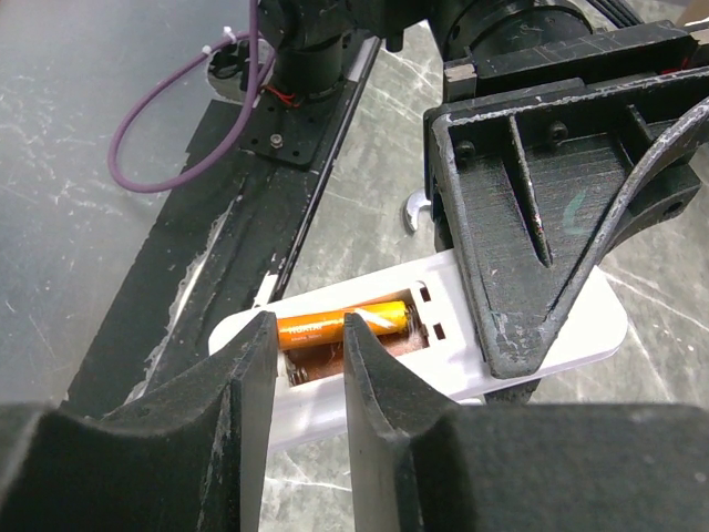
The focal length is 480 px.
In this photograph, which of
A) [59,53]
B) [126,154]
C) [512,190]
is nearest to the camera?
[512,190]

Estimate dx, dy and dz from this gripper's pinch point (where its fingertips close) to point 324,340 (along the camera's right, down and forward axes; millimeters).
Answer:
(5, 6, 4)

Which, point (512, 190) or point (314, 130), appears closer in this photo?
point (512, 190)

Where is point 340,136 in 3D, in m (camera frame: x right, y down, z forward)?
(-0.014, -0.122, 0.453)

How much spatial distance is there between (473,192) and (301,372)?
0.265ft

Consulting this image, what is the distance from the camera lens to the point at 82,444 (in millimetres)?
38

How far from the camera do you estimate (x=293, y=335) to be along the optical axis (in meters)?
0.150

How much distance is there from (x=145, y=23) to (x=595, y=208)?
0.515 m

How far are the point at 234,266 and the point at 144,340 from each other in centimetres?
9.1

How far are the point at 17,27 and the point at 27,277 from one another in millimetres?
299

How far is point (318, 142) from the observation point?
0.441 meters

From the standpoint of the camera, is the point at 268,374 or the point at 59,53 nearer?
the point at 268,374

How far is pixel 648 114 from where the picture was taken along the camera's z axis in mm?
160

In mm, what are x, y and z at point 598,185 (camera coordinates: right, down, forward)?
(76, -25, 153)

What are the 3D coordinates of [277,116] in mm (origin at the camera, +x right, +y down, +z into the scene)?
(-73, -140, 446)

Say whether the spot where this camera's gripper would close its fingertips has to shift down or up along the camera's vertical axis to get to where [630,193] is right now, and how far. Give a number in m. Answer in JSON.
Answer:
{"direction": "up", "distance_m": 0.039}

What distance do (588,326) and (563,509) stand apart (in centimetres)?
13.0

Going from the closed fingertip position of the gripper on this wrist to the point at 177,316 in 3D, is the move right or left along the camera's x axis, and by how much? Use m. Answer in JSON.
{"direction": "left", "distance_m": 0.125}

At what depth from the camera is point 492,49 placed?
192 mm

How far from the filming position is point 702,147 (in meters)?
0.476

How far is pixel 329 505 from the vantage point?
33.1 cm

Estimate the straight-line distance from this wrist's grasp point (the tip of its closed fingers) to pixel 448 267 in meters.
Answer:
0.050

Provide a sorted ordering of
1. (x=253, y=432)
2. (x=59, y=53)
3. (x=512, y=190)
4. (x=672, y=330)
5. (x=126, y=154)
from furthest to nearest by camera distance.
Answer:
(x=59, y=53), (x=126, y=154), (x=672, y=330), (x=512, y=190), (x=253, y=432)

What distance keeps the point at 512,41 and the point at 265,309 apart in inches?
5.45

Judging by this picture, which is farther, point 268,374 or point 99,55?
point 99,55

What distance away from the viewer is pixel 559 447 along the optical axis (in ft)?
0.107

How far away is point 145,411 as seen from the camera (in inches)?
2.87
